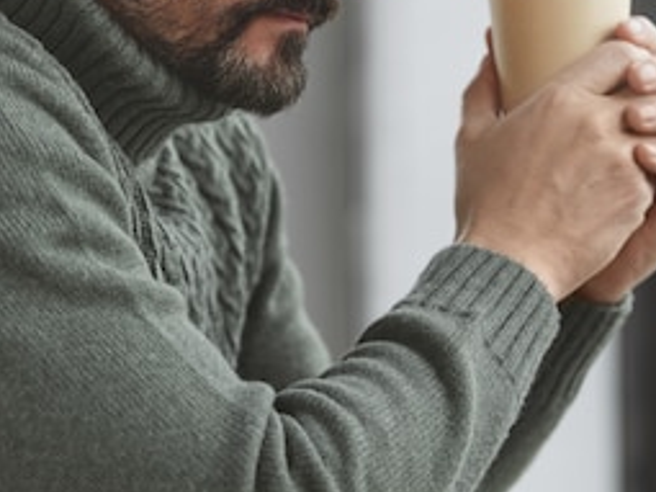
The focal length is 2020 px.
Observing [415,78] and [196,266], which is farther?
[415,78]

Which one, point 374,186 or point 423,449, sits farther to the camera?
point 374,186

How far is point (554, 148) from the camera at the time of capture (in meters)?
1.06

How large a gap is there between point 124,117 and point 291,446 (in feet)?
1.11

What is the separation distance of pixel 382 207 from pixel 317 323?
17cm

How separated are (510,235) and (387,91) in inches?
57.5

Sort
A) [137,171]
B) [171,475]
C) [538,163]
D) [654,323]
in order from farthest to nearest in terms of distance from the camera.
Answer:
1. [654,323]
2. [137,171]
3. [538,163]
4. [171,475]

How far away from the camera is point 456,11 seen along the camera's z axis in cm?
255

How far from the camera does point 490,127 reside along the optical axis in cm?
112

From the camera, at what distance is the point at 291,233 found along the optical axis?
248cm

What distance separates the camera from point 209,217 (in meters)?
1.37

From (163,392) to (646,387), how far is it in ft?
5.24

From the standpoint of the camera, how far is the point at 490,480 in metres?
1.32

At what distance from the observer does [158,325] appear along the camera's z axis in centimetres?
93

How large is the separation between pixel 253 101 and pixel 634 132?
9.0 inches

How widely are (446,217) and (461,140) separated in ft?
4.34

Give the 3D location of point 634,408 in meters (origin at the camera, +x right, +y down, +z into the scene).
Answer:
(0.37, 0.20, 2.44)

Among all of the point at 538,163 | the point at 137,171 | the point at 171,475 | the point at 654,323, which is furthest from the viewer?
the point at 654,323

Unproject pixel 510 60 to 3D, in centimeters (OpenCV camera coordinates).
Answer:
(11, -11, 116)

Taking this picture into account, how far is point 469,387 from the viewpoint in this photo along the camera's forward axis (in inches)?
37.9

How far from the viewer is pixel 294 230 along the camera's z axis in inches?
97.8

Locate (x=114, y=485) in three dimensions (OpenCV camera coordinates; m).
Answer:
(-0.09, 0.10, 0.88)

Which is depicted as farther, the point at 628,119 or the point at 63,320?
the point at 628,119
